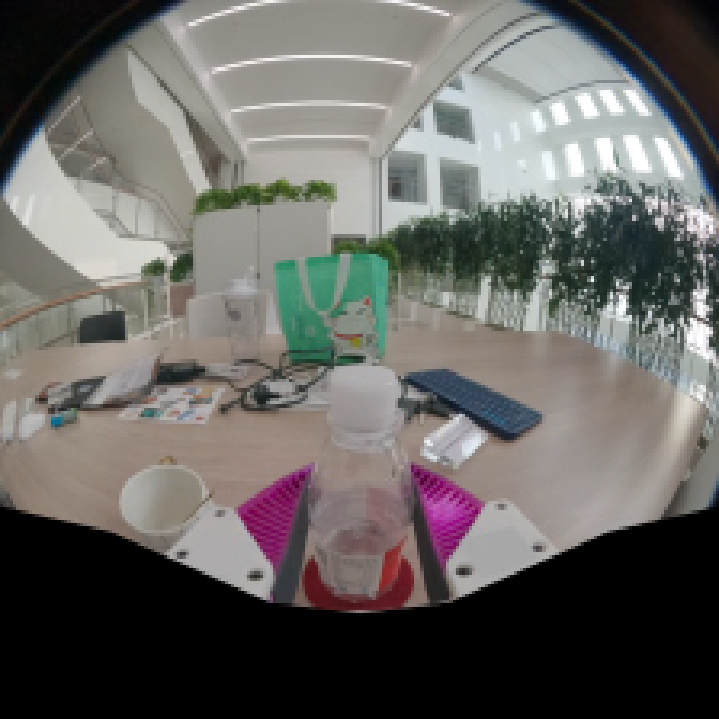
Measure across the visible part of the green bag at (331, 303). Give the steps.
Real size ≈ 22.3 cm
Edges: (330, 258), (334, 354)
Apparent size = √((334 − 330)² + (354 − 258)²) = 96 px
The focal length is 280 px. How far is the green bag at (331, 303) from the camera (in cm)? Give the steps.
Depth = focal length × real size / apparent size = 280 × 22.3 / 96 = 65.0 cm
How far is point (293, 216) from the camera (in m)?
2.609
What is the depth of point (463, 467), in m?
0.309
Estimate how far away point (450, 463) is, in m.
0.309
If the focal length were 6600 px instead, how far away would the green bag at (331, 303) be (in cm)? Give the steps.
Depth = focal length × real size / apparent size = 6600 × 22.3 / 96 = 1533.1 cm
